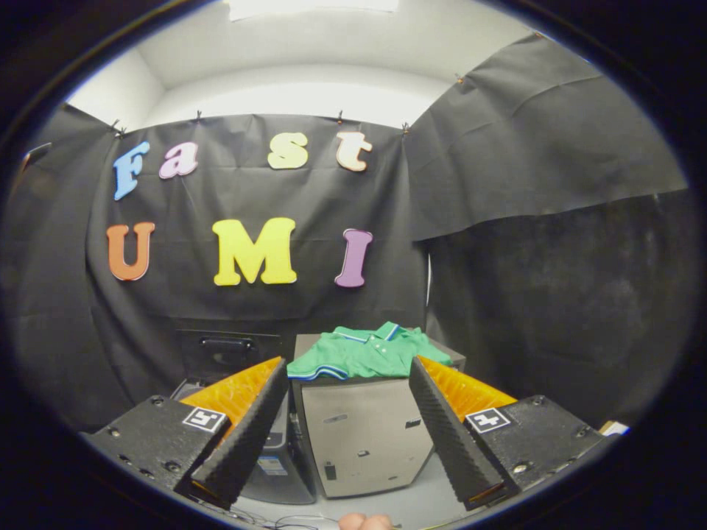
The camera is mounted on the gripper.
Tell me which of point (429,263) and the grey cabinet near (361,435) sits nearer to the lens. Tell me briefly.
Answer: That would be the grey cabinet near (361,435).
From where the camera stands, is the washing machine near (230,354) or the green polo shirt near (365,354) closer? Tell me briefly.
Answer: Pretty sure it's the green polo shirt.
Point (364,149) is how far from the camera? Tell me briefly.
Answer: It's 1069 millimetres away.
